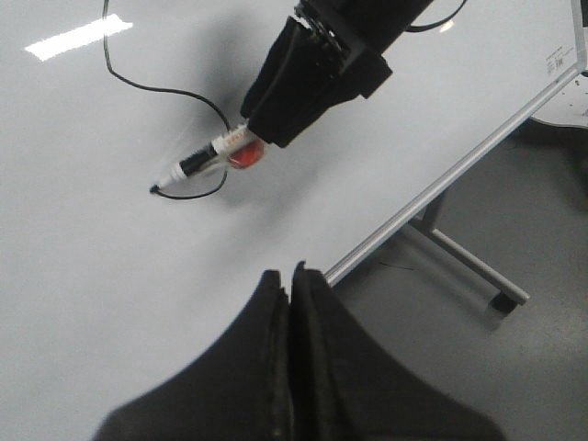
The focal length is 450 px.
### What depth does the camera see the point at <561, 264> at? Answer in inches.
~57.5 inches.

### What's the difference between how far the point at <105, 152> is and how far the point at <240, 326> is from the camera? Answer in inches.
~8.6 inches.

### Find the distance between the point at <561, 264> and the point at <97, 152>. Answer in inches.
~60.7 inches.

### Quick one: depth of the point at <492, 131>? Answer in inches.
~22.5 inches.

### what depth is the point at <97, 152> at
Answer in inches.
~12.0 inches.

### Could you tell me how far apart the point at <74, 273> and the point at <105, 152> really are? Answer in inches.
~3.4 inches.

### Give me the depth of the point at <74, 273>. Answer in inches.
~12.2 inches.

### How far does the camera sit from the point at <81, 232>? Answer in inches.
~12.1 inches.

